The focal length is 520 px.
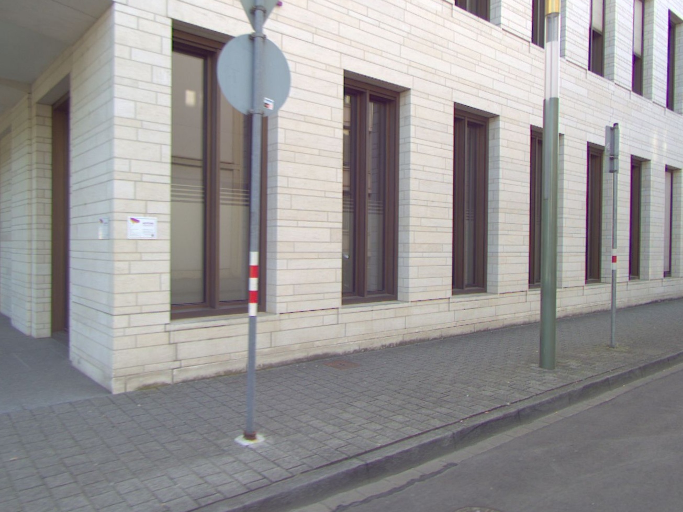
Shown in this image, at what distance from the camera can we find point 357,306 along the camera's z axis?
23.2 feet

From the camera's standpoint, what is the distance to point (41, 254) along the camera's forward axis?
24.4 ft

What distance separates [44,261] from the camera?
7451mm

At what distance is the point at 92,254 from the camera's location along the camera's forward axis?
510cm

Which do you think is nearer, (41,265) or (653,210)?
(41,265)

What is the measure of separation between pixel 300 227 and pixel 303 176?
0.61 metres

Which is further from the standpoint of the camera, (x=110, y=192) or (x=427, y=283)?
(x=427, y=283)

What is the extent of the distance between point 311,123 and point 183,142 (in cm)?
559

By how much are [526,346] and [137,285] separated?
549 centimetres

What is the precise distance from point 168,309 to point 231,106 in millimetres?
2547

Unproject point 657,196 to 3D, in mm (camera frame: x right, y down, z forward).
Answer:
(8661, -1579, 14986)

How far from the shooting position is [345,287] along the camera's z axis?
7.34 meters

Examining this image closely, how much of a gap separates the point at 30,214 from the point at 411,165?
5.72 m

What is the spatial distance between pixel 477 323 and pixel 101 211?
253 inches

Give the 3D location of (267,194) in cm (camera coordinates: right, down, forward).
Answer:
(-90, -71, 615)

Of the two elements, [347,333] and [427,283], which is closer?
[347,333]

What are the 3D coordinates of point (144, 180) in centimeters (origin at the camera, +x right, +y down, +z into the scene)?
(-196, -72, 495)

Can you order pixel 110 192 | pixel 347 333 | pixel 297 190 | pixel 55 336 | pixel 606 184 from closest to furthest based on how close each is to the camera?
pixel 110 192, pixel 297 190, pixel 347 333, pixel 55 336, pixel 606 184

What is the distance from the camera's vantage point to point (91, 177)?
5.14 metres

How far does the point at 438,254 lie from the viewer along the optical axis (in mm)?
8258

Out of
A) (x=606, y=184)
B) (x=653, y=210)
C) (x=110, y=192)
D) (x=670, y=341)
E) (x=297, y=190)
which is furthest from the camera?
(x=653, y=210)

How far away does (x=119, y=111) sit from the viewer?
15.6ft

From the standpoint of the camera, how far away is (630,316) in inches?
438
